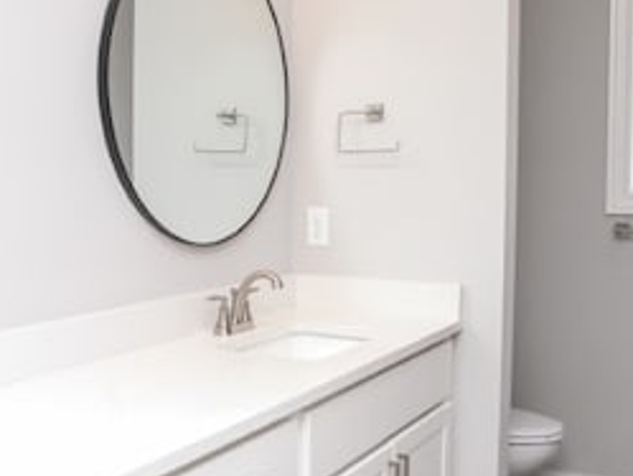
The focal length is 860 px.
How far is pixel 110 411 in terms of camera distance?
150cm

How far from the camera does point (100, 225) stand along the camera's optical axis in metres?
1.92

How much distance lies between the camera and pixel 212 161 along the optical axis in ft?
7.43

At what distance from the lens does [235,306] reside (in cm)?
225

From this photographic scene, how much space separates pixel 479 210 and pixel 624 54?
1155mm

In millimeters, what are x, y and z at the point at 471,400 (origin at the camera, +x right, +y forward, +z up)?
(441, 2462, -466)

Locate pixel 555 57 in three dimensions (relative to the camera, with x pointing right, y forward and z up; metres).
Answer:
(0.89, 3.25, 0.67)

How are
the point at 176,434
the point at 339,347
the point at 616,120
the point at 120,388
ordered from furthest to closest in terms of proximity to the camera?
the point at 616,120, the point at 339,347, the point at 120,388, the point at 176,434

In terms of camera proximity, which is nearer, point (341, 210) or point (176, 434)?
point (176, 434)

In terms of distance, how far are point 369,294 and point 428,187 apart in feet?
1.18

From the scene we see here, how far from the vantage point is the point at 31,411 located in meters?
1.50

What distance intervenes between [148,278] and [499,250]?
3.16ft

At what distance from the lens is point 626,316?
3.21 metres

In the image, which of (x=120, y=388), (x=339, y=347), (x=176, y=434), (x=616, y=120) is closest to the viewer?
(x=176, y=434)

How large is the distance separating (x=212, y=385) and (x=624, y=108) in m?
2.11

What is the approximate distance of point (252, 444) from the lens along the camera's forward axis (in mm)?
1511

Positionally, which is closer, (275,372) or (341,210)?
(275,372)

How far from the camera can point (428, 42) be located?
244 cm

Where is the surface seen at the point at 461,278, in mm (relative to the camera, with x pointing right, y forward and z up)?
(408, 2444, -117)

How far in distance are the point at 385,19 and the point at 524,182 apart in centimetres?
112

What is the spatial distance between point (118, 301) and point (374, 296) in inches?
33.1

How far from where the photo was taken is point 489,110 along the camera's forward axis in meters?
2.37

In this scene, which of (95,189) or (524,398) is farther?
(524,398)
